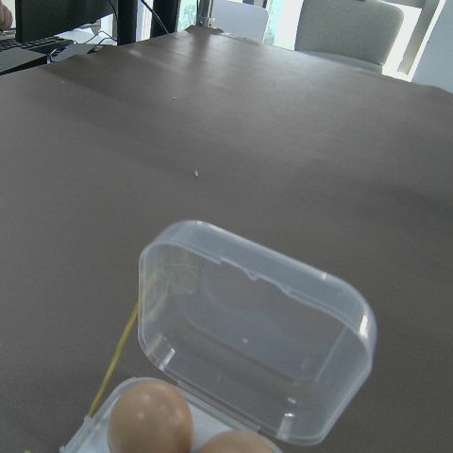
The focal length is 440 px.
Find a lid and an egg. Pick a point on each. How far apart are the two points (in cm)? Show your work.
Lid: pixel (258, 332), depth ≈ 21.0 cm
Egg: pixel (150, 417), depth ≈ 20.4 cm
Gap across the image ≈ 6.4 cm
Depth gap = 21.0 - 20.4 = 0.6 cm
Straight-line distance = √(gap across the image² + depth gap²) = √(6.4² + 0.6²) = 6.4 cm
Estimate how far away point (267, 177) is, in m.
0.53
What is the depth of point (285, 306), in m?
0.20
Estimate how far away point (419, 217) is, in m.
0.50
